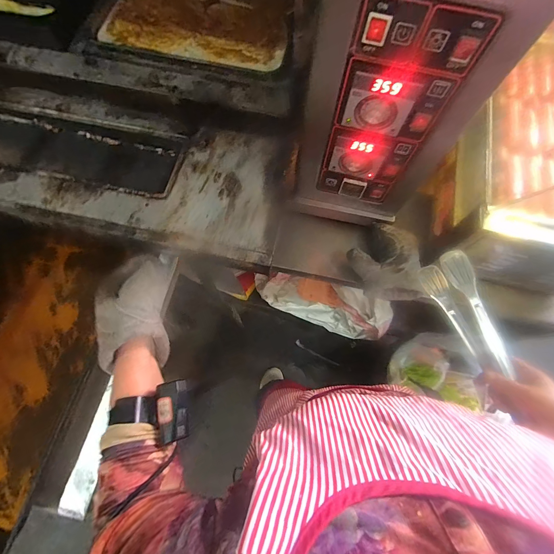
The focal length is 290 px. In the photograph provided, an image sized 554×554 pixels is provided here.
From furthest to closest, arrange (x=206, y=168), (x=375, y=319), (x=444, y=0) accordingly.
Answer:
(x=375, y=319)
(x=206, y=168)
(x=444, y=0)

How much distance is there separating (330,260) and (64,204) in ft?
1.842

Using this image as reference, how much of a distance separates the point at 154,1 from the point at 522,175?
33.10 inches

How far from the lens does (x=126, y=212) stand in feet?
1.611

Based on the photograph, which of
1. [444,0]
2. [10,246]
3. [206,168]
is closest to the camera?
[444,0]

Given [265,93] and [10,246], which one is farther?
[10,246]

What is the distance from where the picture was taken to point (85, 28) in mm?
595

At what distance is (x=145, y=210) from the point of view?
0.493m

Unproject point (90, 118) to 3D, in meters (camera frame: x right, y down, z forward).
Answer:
(-0.351, -0.299, 0.551)

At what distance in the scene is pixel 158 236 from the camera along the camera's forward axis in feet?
1.579

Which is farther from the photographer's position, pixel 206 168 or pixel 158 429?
pixel 206 168

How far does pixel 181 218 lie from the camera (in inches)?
19.36

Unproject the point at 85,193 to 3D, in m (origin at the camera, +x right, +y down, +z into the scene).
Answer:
(-0.329, -0.144, 0.504)

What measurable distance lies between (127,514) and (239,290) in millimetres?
913

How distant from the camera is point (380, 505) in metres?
0.202

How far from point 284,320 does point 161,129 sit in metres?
0.971

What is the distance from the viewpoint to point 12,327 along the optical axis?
62.8 cm

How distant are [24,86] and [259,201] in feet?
1.740

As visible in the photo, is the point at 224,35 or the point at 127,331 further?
the point at 224,35

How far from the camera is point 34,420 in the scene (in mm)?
563

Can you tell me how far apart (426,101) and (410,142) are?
3.03 inches

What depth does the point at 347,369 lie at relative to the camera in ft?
4.406

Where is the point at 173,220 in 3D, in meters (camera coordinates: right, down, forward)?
(-0.174, -0.095, 0.490)
